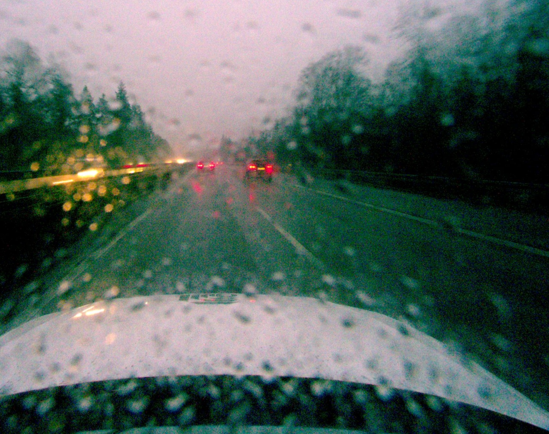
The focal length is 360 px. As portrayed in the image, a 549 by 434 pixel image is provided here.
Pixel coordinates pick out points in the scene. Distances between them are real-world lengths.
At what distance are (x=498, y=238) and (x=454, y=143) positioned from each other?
26662 millimetres

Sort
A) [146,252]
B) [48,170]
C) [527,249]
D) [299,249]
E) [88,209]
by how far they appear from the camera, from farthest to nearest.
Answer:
1. [88,209]
2. [48,170]
3. [527,249]
4. [299,249]
5. [146,252]

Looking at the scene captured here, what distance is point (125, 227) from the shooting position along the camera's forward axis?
816cm

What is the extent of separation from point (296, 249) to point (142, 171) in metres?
17.2

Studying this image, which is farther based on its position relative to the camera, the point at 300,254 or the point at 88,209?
the point at 88,209

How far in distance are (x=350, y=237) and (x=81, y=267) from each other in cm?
485

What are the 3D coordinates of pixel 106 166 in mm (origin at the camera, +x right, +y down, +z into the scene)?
(-10751, -3042, 21143)

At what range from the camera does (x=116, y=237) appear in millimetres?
6892

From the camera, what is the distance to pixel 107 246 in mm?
6168

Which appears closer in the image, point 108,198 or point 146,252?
point 146,252

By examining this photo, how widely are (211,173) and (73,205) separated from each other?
26.4 meters

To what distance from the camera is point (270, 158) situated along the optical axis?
24.5 meters

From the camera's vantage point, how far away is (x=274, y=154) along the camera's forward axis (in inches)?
964

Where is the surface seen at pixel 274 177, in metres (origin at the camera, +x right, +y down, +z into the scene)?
(-0.06, -2.68, 24.83)

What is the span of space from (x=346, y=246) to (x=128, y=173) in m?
14.1

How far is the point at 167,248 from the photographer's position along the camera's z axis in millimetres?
6275

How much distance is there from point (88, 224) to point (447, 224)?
8274 mm

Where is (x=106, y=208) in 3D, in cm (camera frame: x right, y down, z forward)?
(-498, -19, 1000)

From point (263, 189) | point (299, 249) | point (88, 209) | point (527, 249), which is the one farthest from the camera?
point (263, 189)

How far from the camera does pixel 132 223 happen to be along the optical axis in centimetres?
827

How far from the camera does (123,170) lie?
1612 cm

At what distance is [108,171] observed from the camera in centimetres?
1351

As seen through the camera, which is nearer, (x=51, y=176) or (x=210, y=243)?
(x=210, y=243)
